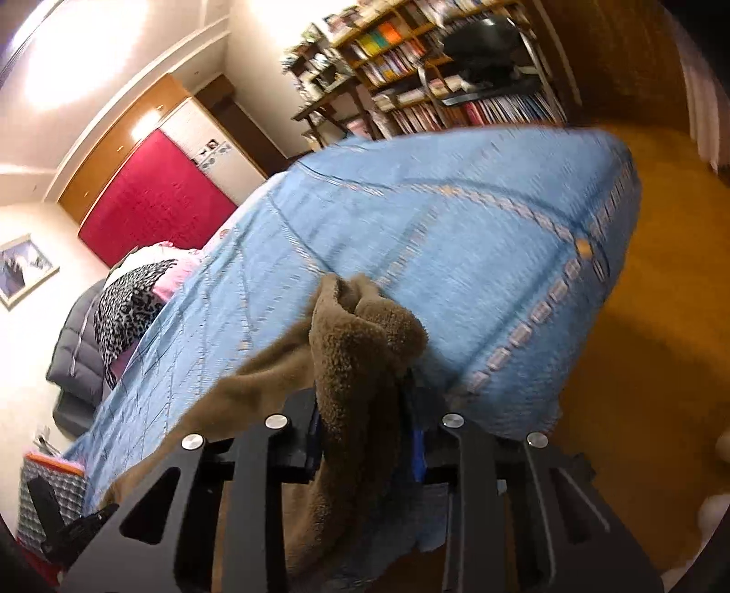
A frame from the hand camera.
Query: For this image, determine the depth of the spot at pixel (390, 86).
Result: Approximately 74.4 in.
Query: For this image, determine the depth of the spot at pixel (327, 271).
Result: Approximately 10.5 in.
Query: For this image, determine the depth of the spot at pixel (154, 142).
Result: Approximately 92.6 in.
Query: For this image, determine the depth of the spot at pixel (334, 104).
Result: Approximately 110.9 in.
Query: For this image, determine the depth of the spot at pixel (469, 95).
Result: Approximately 34.3 in.
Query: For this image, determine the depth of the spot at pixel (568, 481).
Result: Approximately 1.8 in.
